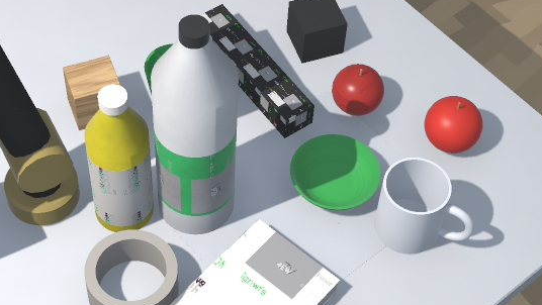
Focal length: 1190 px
- the bottle at (119, 163) range from camera (m): 1.2
- measured distance the block at (87, 87) to the mug at (417, 195) (m): 0.4
- point (408, 233) distance from the bottle at (119, 163) (m): 0.3
